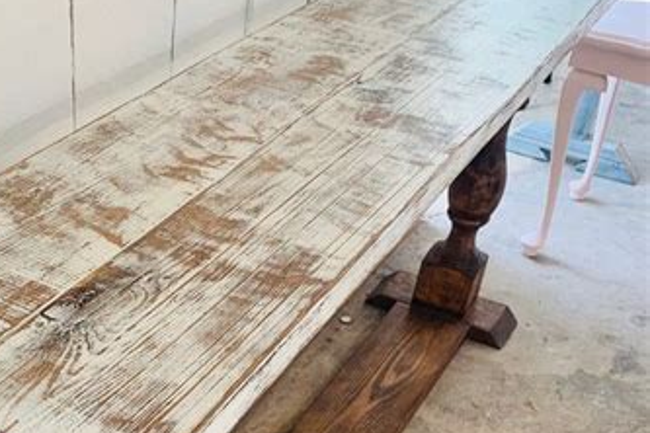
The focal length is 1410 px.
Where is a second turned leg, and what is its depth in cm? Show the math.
Location: (461, 254)
Edge pixels: (446, 314), (506, 123)
Span in pixels = sqrt((506 - 446)^2 + (314 - 123)^2) = 200 px
Physical span ≈ 40.8 cm
Depth = focal length * physical span / span in pixels = 1410 * 40.8 / 200 = 287.6 cm
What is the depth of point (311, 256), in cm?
151.0
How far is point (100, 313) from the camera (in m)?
1.42
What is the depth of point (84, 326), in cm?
139.7
